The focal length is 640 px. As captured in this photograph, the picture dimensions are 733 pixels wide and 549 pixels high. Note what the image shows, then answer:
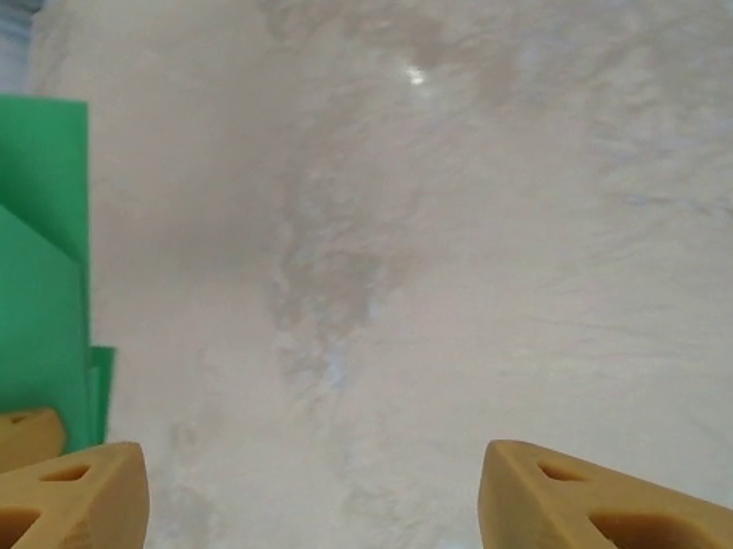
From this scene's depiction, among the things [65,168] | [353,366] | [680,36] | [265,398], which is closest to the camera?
[65,168]

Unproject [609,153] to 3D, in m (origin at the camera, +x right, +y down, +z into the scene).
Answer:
(0.098, -0.049, 0.264)

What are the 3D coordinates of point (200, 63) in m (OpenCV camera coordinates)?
(-0.127, -0.162, 0.471)

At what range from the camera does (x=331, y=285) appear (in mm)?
356

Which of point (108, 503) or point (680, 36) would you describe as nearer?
point (108, 503)

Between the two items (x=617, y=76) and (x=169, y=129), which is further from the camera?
(x=169, y=129)

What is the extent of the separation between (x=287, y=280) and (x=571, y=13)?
20.7 centimetres

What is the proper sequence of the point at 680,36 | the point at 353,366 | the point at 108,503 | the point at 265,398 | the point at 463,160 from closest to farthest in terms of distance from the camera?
the point at 108,503 < the point at 680,36 < the point at 463,160 < the point at 353,366 < the point at 265,398

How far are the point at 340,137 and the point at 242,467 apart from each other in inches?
8.20

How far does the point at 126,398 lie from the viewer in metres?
0.487

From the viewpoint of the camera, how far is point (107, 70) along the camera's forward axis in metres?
0.581

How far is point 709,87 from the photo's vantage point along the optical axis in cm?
24.2

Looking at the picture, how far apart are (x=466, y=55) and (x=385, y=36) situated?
0.058m

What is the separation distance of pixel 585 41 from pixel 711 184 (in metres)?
0.082

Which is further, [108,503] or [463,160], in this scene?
[463,160]

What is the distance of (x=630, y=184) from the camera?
0.843 ft

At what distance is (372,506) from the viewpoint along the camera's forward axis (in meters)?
0.322

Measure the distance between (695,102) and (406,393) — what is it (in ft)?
0.576

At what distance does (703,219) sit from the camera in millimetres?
240

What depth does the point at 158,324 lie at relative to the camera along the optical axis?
18.48 inches

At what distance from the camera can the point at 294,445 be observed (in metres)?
0.362

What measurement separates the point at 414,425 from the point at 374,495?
1.70 inches

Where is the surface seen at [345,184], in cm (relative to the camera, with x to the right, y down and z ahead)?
(-1.2, -5.1, 35.8)
